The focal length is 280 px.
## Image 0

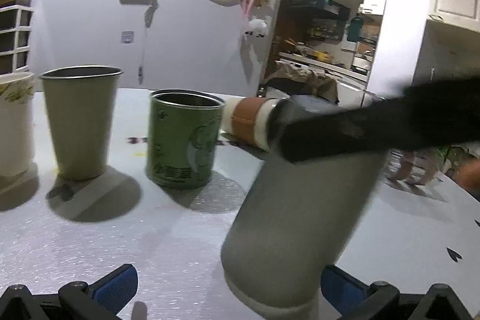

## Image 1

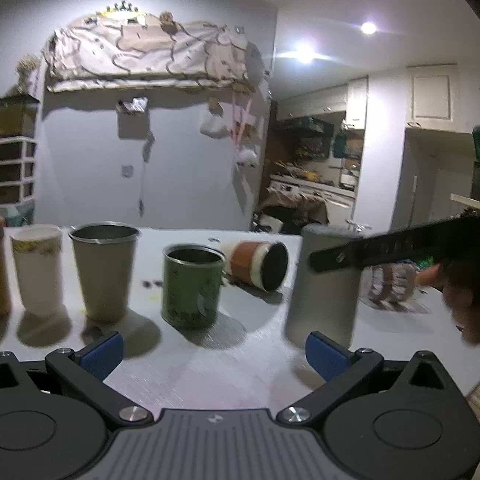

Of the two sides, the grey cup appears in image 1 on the left.
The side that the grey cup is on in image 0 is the left.
